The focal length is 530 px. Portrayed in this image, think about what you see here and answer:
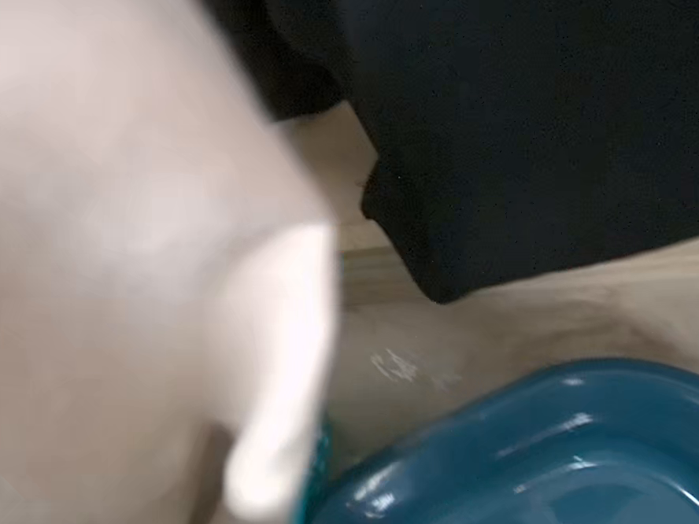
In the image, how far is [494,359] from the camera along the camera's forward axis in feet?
0.86

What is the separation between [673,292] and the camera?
25.0 cm

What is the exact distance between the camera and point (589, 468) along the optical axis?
223mm

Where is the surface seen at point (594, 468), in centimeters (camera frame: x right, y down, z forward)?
(9.4, 7.6, 22.3)

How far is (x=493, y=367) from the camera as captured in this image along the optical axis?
261mm

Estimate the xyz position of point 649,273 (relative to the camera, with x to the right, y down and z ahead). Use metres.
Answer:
(0.127, 0.005, 0.254)

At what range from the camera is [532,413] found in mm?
194

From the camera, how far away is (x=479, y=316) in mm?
276

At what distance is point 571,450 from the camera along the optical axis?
0.22 meters

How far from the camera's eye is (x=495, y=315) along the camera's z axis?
273 mm

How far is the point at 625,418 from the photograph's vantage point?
0.20m
